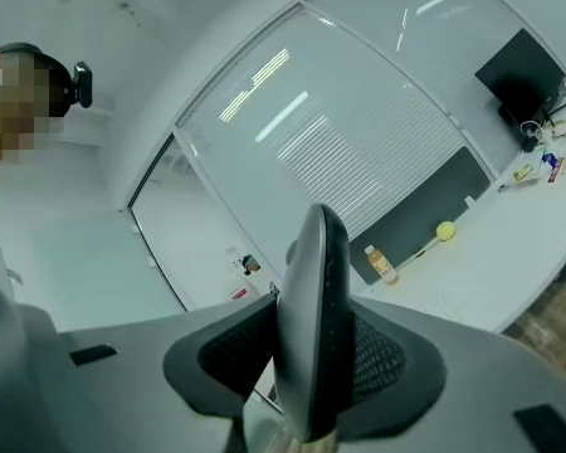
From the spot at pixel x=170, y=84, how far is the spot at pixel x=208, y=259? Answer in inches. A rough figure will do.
approximately 74 inches
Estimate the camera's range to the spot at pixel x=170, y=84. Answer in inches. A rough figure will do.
approximately 46 inches
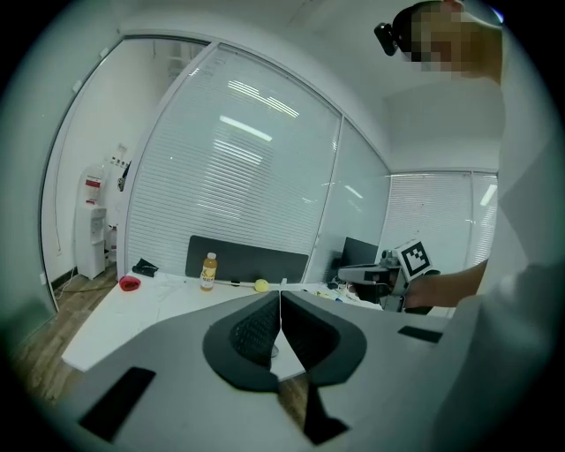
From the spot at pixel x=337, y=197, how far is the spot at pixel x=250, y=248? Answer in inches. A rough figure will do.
approximately 32 inches
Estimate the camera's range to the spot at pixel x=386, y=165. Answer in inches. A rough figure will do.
approximately 58 inches
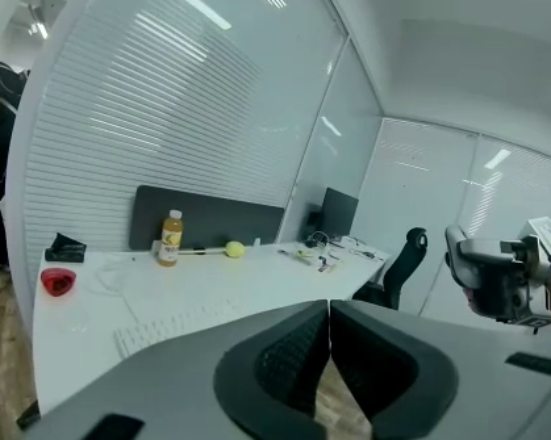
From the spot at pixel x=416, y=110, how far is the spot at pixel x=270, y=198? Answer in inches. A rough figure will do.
approximately 79 inches
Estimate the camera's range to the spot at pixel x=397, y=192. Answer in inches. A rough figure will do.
approximately 73 inches
